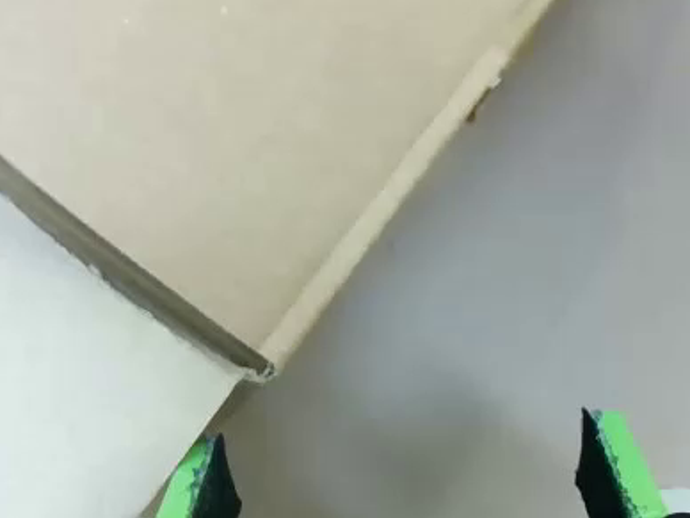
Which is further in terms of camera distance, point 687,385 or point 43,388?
point 687,385

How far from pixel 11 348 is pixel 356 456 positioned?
147mm

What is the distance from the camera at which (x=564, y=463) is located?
0.817 ft

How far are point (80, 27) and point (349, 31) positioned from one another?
6.1 centimetres

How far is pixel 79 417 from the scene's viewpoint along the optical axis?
136 mm

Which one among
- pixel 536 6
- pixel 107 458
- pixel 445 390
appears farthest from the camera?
pixel 445 390

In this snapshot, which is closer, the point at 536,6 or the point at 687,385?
the point at 536,6

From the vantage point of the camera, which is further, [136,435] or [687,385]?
[687,385]

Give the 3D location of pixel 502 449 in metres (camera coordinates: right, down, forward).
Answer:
(0.063, 0.077, 0.249)

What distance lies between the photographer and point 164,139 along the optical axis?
13.3 cm

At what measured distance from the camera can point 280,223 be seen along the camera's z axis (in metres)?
0.14

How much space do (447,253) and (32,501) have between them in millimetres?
181

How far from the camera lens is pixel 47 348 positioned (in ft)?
0.46

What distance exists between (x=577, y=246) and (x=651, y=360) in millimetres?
61

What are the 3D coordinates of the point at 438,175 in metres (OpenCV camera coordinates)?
(0.038, -0.035, 0.264)

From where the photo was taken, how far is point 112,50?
0.424 feet

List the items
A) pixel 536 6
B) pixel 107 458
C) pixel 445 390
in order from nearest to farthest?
pixel 107 458 < pixel 536 6 < pixel 445 390

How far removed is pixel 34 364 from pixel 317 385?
12.9cm

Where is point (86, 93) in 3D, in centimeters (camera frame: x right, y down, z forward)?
(-5.5, -3.5, 12.8)

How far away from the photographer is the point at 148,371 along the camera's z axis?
0.456 ft

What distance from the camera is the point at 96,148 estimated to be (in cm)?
12.9

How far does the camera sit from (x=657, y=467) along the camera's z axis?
0.25 m

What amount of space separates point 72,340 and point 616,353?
0.21m
